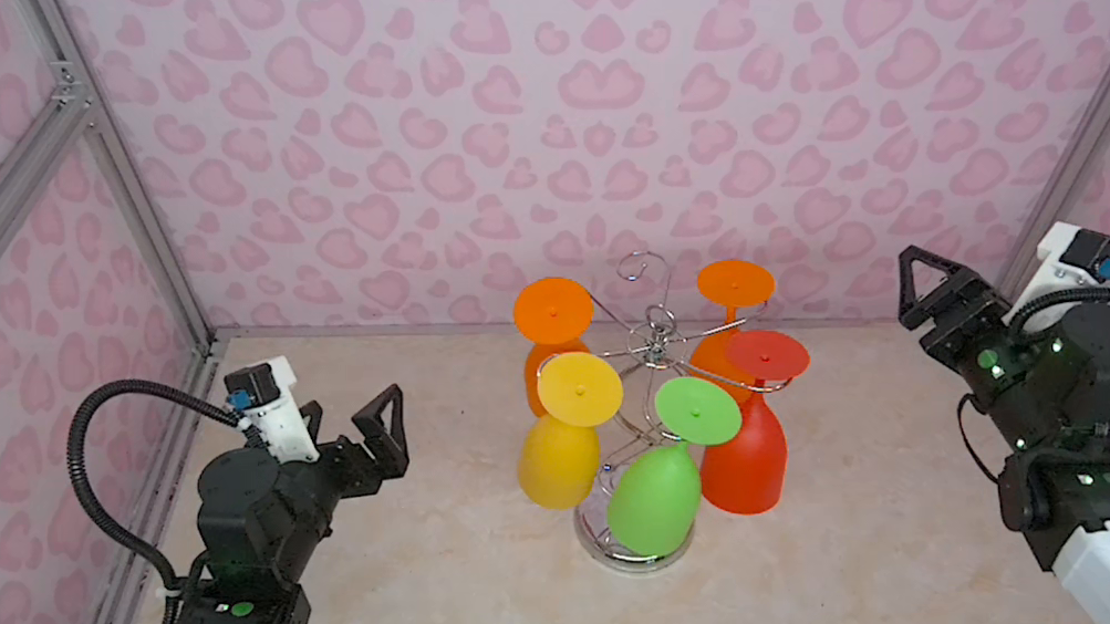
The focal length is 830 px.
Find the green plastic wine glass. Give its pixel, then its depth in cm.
(696, 415), 70.1 cm
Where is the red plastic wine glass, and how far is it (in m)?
(751, 469), 0.815 m
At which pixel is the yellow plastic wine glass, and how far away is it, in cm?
(562, 443), 79.7 cm
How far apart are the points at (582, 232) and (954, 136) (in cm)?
48.2
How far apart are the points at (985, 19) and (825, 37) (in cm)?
17.3
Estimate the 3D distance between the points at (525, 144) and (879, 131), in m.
0.44
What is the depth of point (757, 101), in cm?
99.4
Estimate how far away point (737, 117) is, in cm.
101.4
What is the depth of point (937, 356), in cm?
67.5
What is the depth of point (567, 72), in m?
0.97
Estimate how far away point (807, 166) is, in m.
1.07
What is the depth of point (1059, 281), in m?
0.64
